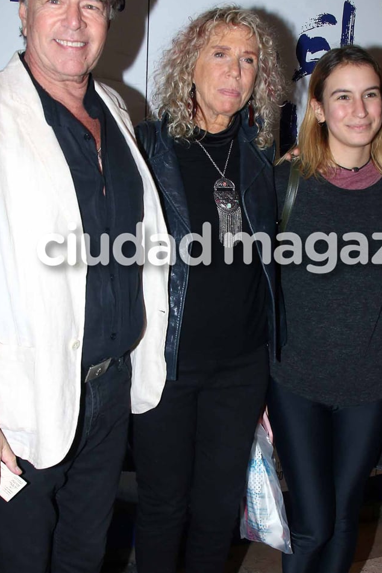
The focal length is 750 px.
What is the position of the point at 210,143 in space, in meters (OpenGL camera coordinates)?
(0.05, 0.38, -2.02)

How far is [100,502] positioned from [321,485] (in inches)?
24.6

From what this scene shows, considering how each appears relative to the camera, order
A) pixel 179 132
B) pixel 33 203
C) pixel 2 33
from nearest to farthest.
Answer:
pixel 33 203, pixel 179 132, pixel 2 33

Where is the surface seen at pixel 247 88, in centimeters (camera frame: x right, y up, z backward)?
(15, 52, -201)

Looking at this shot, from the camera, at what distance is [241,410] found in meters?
2.01

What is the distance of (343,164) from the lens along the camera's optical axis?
6.82 ft

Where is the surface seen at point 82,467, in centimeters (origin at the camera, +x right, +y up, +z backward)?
(-26, -44, -181)

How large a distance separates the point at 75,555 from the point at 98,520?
0.10 meters

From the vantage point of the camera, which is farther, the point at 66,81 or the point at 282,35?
the point at 282,35

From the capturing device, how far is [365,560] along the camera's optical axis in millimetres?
2922

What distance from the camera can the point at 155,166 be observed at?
1948 millimetres

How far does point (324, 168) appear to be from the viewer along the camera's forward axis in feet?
6.80

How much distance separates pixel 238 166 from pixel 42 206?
64 cm

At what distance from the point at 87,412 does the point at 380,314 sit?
33.1 inches

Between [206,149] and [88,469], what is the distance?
0.88m

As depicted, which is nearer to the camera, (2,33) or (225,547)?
(225,547)

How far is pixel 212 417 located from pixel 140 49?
1.37m

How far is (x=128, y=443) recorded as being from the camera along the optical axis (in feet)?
8.55

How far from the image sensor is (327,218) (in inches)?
79.1

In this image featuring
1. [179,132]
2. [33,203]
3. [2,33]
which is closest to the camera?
[33,203]

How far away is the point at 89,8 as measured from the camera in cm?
172

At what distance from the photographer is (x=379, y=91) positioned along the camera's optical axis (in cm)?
205

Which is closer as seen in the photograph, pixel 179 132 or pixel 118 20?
pixel 179 132
